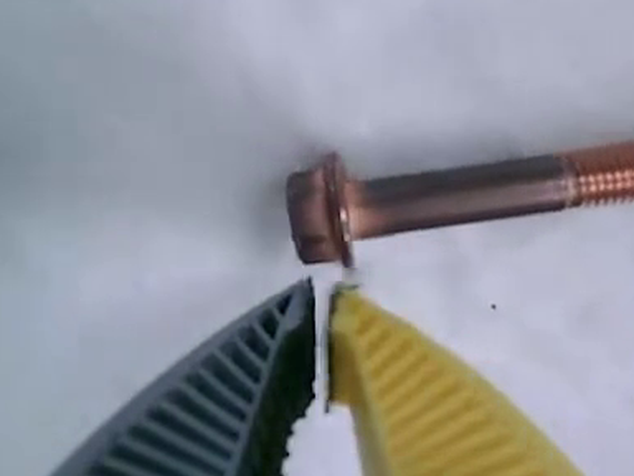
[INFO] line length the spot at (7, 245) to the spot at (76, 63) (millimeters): 39
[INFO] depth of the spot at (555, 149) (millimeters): 123
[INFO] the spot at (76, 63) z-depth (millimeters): 119
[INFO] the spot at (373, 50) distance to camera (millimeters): 115
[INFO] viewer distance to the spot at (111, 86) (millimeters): 121
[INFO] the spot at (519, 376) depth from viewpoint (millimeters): 152
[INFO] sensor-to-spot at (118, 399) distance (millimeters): 159
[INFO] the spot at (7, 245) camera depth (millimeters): 139
